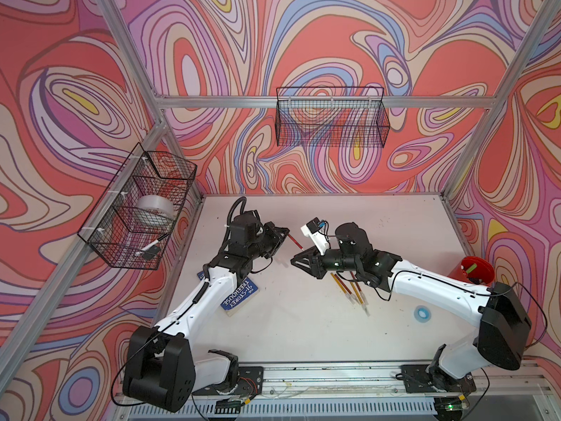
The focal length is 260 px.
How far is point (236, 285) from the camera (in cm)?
58.7
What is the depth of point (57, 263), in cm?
56.7
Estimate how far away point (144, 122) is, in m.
0.876
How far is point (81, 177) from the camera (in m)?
0.630
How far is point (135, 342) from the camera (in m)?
0.409
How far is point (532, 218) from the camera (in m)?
0.781
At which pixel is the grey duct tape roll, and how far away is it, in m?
(156, 211), 0.741 m
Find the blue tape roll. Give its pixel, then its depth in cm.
(422, 313), 87.3 cm
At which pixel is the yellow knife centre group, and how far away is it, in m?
(349, 297), 0.903 m
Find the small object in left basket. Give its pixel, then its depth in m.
(149, 251), 0.732 m
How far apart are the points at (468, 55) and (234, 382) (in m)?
1.182
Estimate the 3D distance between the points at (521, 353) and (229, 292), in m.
0.554
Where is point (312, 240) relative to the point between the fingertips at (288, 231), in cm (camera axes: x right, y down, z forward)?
7.4, 1.5, -16.0
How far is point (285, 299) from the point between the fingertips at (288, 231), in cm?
25.6
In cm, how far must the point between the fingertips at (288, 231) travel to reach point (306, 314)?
29.8
